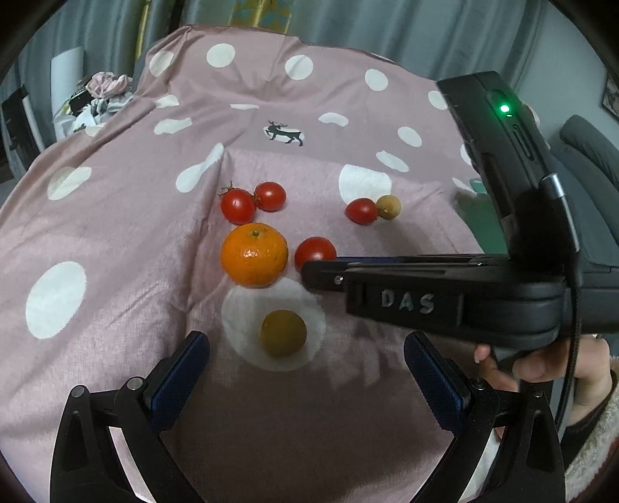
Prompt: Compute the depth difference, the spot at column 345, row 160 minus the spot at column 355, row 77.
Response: -4.7 inches

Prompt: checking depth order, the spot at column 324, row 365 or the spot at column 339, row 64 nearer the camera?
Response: The spot at column 324, row 365

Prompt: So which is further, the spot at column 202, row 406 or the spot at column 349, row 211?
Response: The spot at column 349, row 211

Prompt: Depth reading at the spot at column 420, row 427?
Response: 4.5 inches

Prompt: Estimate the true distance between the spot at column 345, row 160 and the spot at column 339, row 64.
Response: 13.7 inches

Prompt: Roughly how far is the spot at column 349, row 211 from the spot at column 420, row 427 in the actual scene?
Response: 7.8 inches

